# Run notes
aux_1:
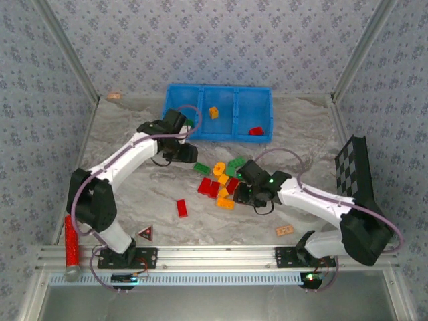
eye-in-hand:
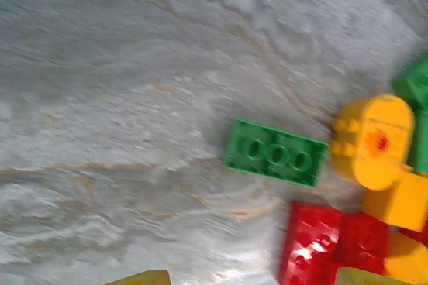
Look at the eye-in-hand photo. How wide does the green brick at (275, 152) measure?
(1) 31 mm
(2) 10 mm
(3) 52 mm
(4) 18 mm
1
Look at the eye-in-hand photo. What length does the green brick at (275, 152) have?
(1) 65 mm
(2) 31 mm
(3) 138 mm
1
